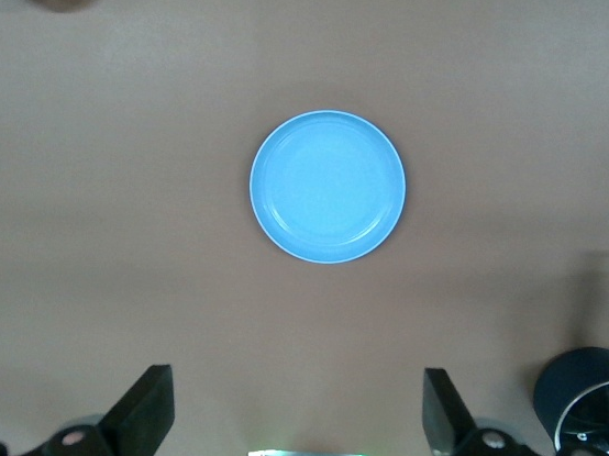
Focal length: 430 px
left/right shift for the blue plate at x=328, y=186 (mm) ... right: 12
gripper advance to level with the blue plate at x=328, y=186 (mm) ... 411
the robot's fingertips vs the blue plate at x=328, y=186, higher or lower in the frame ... lower
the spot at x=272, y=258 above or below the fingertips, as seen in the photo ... above
